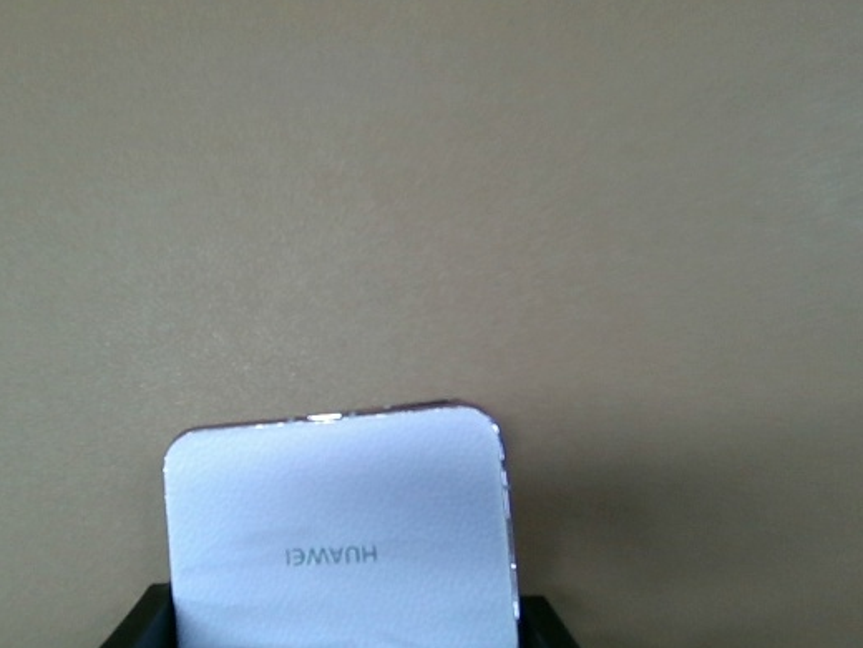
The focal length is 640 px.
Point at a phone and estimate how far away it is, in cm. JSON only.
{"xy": [346, 567], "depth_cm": 13.3}
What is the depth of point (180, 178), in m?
0.17
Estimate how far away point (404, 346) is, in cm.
16.7
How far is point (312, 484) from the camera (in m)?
0.14
